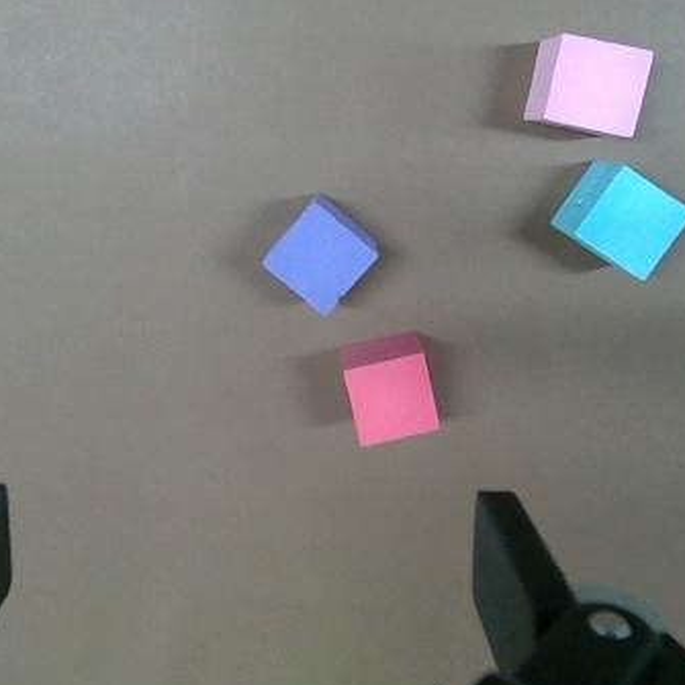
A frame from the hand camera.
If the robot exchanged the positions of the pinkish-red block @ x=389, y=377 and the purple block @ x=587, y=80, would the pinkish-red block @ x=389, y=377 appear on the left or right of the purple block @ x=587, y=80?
Right.
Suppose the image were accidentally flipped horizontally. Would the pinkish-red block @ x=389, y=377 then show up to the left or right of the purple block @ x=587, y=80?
Right.
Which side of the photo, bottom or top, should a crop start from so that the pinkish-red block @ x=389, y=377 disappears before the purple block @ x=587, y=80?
Bottom.
